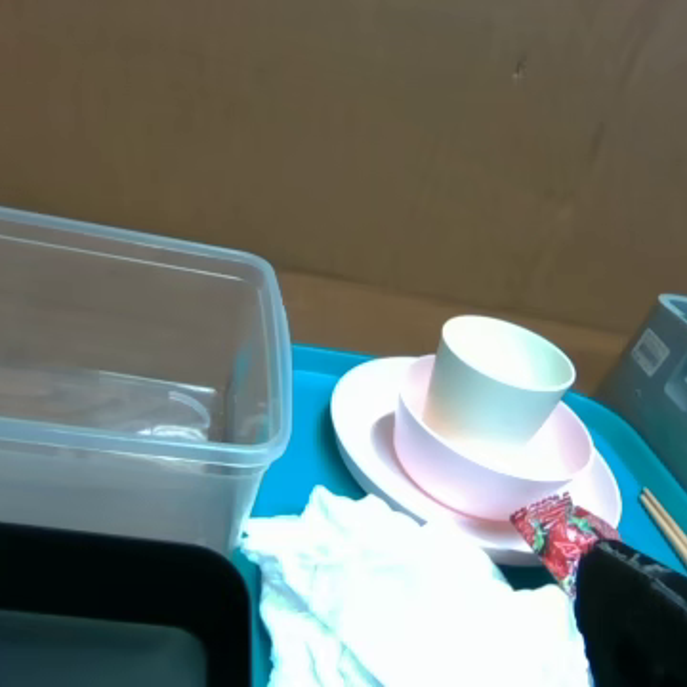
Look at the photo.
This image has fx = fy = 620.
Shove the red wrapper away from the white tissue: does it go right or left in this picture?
right

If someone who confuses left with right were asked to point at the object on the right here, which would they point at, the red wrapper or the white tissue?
the white tissue

